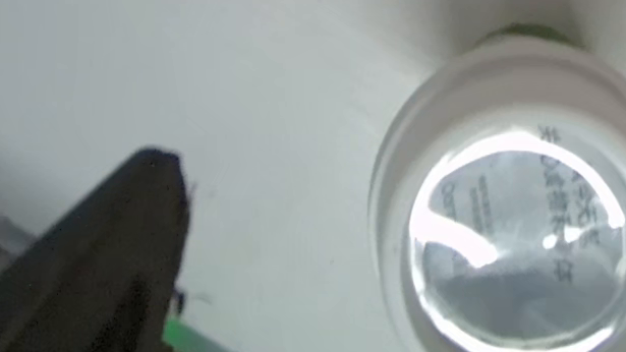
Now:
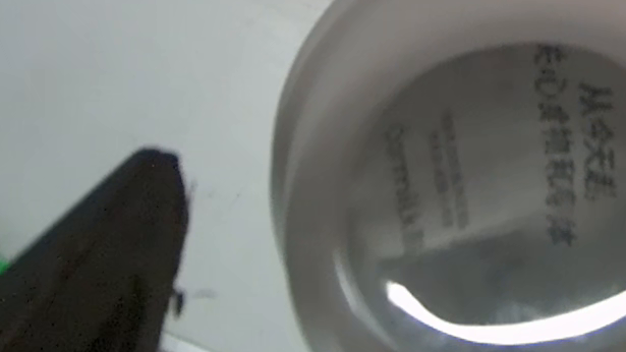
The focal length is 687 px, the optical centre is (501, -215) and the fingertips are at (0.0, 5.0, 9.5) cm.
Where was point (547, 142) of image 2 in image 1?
[551, 202]
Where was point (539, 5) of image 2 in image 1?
[547, 105]
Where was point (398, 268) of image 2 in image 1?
[454, 288]
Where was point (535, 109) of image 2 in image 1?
[541, 177]
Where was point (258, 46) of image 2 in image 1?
[350, 139]
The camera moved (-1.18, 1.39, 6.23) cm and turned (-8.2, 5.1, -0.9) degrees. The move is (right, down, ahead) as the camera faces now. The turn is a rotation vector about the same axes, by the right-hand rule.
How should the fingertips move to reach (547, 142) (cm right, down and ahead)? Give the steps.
Match in image 1: (551, 202)
Lens distortion: small, but non-square pixels can throw off triangulation
Depth by eye ~ 8.9 cm
Right of the camera ~ 0.6 cm
Down from the camera ~ 4.3 cm
Offset = (right, down, depth) - fingertips = (0.6, 4.3, 8.9) - (0.0, 5.0, 9.5) = (0.6, -0.7, -0.6) cm
Is that point where the fingertips would close? yes
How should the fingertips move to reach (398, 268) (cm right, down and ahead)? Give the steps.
Match in image 1: (454, 288)
Lens distortion: small, but non-square pixels can throw off triangulation
Depth by eye ~ 9.0 cm
Right of the camera ~ -1.3 cm
Down from the camera ~ 5.9 cm
Offset = (right, down, depth) - fingertips = (-1.3, 5.9, 9.0) - (0.0, 5.0, 9.5) = (-1.3, 0.9, -0.5) cm
Is that point where the fingertips would close? yes
